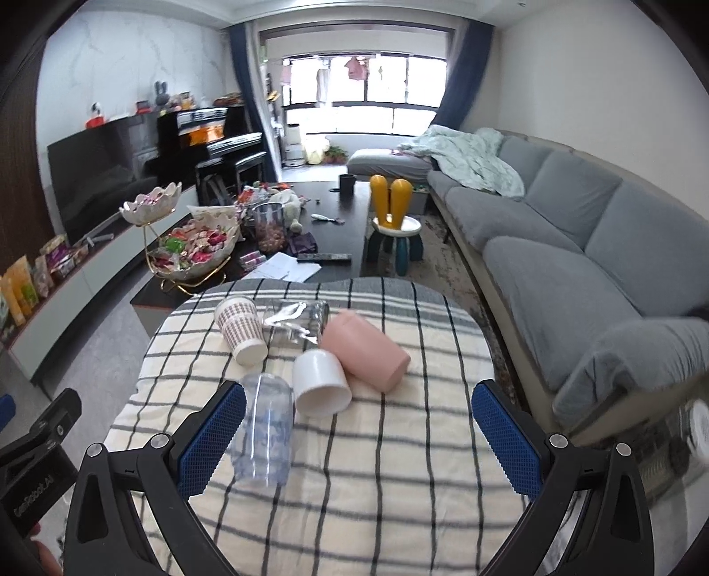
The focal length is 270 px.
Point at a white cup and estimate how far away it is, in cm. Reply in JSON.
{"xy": [319, 383], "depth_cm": 28.9}
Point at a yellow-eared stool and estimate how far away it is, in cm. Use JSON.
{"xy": [394, 226], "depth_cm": 135.1}
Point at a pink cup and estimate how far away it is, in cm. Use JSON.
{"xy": [365, 349], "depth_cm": 33.6}
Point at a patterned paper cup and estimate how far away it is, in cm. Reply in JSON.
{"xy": [239, 330], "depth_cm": 36.1}
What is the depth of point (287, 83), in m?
2.986
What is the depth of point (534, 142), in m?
1.675
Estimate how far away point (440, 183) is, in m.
1.763
